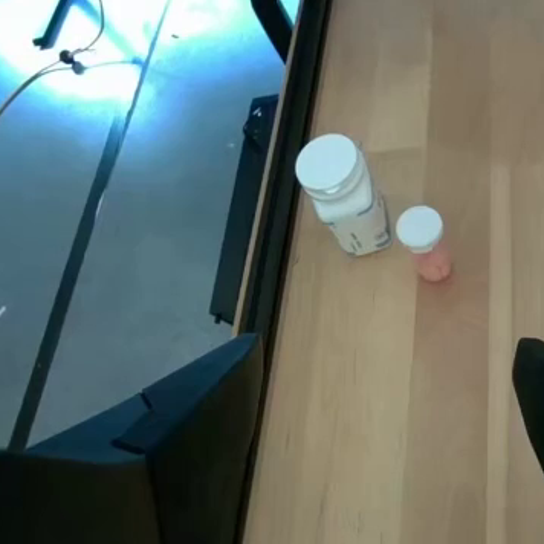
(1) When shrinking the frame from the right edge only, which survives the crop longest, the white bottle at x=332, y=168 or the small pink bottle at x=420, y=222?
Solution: The white bottle.
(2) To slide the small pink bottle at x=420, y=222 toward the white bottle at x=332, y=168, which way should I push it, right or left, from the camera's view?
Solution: Left.
